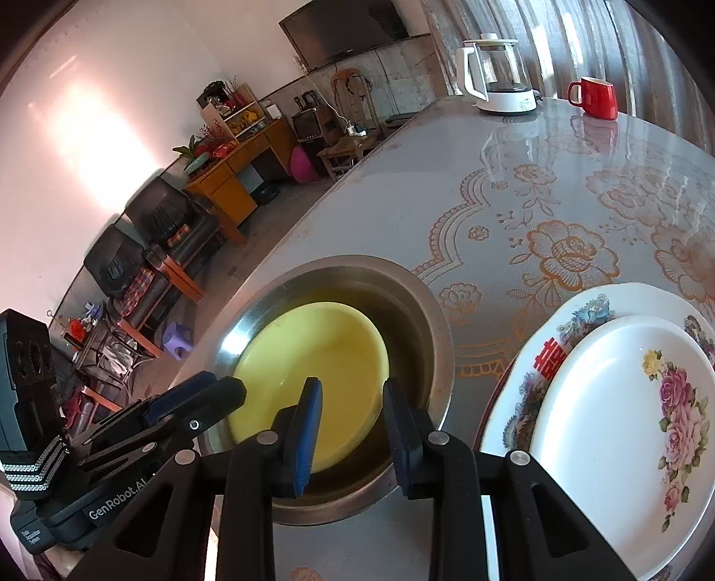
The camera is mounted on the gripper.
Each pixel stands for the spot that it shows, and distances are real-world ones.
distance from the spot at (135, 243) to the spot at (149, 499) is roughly 2749mm
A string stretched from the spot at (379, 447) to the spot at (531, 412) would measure 76mm.
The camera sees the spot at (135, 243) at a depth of 1895mm.
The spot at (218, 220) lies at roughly 2180mm from the camera.
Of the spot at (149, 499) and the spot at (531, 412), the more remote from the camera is the spot at (531, 412).
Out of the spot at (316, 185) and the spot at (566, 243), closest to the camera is the spot at (566, 243).
